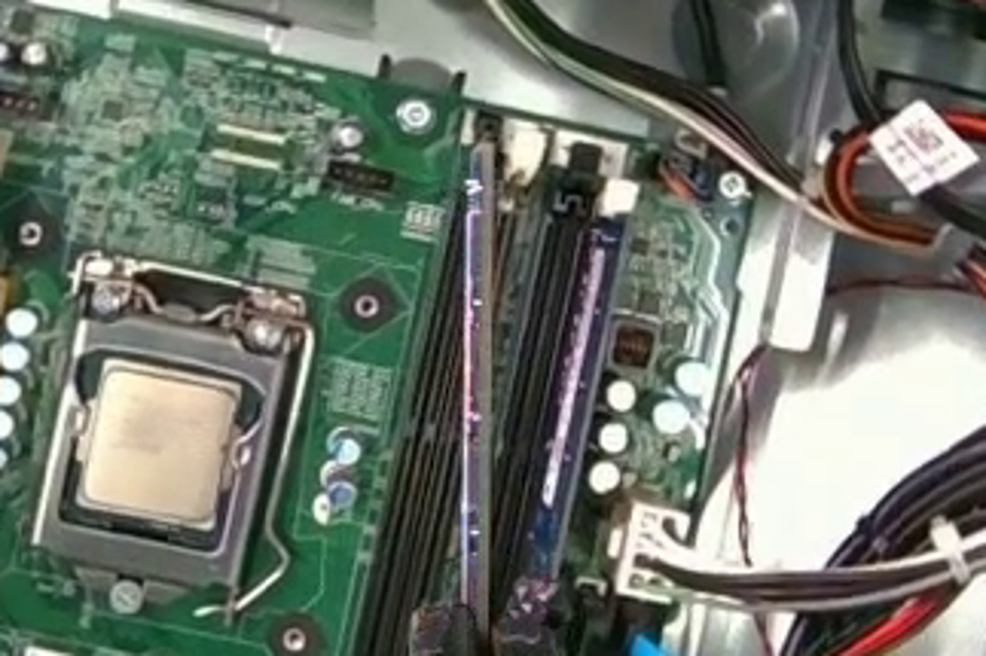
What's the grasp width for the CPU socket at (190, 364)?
around 49 millimeters

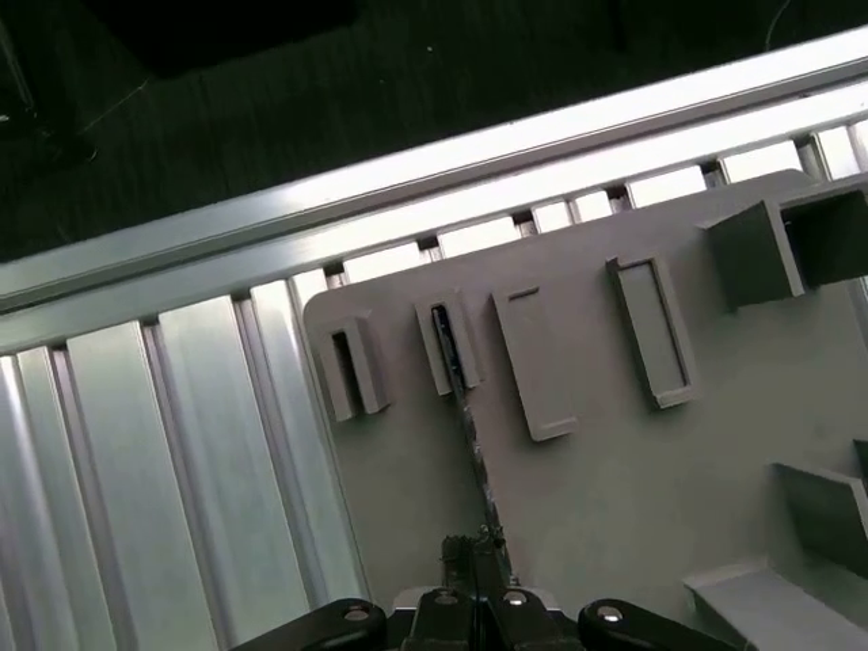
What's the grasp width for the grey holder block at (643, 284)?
around 19 millimeters

